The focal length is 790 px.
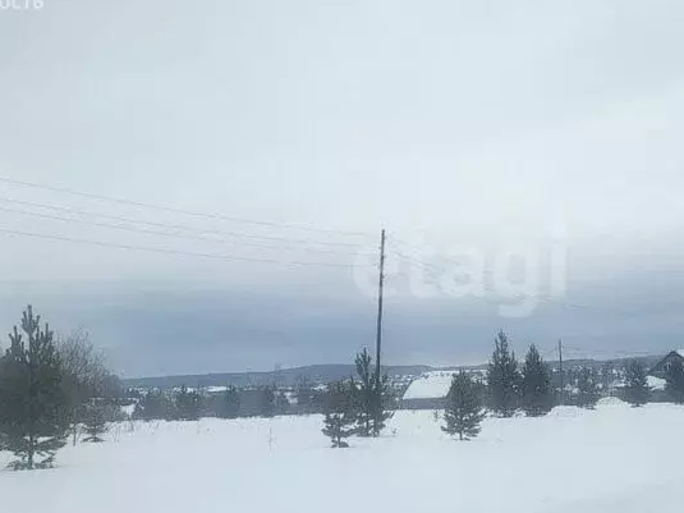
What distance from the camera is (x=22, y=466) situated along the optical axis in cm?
2087

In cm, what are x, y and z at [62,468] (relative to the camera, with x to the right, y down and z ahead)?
(-666, 514, 2025)

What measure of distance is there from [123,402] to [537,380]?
44394 mm

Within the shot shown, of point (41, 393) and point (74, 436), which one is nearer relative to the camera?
point (41, 393)

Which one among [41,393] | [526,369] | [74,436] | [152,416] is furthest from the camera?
[152,416]

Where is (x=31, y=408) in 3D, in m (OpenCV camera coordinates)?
(-7.66, 3.82, 21.13)

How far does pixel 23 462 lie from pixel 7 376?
222 centimetres

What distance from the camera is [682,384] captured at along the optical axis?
54.2 metres

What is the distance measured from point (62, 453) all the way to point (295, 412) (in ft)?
144

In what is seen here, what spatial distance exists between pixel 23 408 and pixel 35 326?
2.17 m

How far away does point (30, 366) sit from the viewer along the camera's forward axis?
2160 centimetres

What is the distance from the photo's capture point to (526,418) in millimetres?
41819

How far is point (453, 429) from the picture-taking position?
27494 mm

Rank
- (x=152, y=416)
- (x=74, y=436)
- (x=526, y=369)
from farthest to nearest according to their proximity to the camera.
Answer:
(x=152, y=416) → (x=526, y=369) → (x=74, y=436)

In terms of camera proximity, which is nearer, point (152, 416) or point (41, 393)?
point (41, 393)

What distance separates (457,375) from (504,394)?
14.1 metres

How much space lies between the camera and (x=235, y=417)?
6084 centimetres

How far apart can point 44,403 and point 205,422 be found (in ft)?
91.0

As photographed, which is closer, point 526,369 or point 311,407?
point 526,369

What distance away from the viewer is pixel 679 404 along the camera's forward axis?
2077 inches

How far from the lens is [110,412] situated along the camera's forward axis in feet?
154

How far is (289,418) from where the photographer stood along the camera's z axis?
51.6m

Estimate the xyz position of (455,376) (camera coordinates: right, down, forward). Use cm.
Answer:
(459, 482, 3134)
